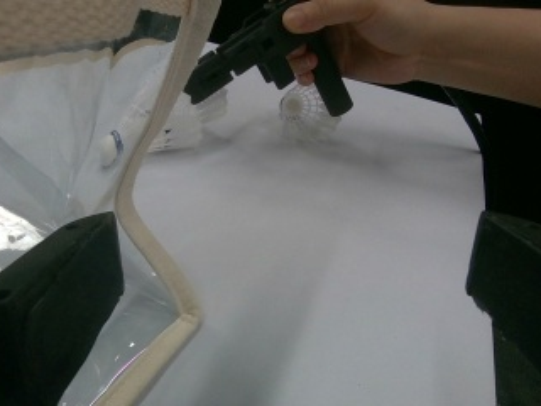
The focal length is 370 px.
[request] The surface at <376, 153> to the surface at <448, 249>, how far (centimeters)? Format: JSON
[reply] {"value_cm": 14.4}
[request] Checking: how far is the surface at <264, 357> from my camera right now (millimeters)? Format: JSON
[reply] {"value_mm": 171}
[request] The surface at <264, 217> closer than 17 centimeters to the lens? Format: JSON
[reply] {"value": false}
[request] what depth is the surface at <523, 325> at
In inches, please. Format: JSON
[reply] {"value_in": 2.9}
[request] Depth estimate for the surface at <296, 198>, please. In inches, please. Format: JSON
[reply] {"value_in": 11.3}
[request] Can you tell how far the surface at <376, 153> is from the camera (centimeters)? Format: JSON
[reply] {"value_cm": 38.0}
